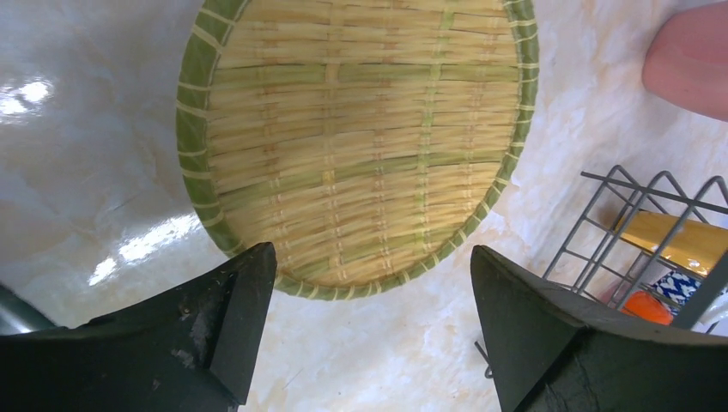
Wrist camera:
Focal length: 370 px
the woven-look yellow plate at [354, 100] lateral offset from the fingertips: 7mm to the left
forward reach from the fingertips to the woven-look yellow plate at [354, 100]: 57mm
